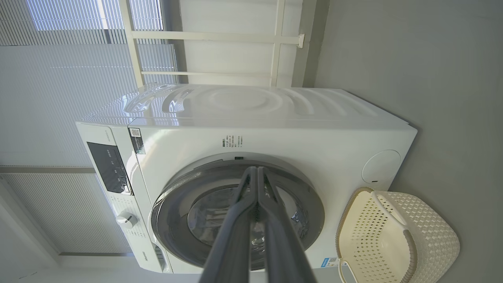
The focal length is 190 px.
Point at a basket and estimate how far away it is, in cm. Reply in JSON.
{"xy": [397, 241], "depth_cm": 53.9}
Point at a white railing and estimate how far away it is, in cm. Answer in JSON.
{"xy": [275, 38], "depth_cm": 100.9}
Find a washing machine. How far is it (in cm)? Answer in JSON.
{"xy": [175, 140], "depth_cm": 41.8}
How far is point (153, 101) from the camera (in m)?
0.535
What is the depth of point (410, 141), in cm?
45.3
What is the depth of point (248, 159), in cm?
43.2
